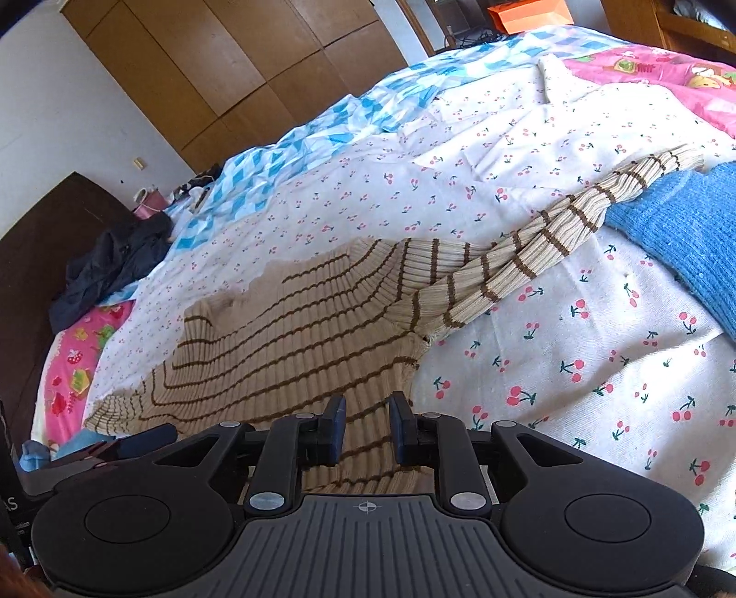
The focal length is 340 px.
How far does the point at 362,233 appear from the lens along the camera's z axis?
1.304ft

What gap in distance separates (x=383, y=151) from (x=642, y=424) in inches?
21.52

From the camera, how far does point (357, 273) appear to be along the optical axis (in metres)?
0.339

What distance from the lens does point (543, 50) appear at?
0.542 meters

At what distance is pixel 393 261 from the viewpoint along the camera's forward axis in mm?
323

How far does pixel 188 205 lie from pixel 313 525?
57.02 inches

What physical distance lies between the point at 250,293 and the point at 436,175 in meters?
0.269

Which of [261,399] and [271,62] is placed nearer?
[261,399]

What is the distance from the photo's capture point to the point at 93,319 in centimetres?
72.0

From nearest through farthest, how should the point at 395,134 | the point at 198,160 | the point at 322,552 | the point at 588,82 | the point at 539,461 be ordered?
the point at 322,552
the point at 539,461
the point at 588,82
the point at 395,134
the point at 198,160

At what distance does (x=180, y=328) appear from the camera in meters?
0.515

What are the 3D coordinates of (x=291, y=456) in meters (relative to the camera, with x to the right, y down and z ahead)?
(-0.018, 0.032, 0.072)

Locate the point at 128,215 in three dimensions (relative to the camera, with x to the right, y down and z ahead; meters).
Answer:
(-1.139, -0.480, 1.284)

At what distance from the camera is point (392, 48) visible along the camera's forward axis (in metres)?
1.709

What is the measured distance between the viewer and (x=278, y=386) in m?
0.302

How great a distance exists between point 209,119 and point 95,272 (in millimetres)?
1706

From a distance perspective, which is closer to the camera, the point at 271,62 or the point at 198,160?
the point at 271,62
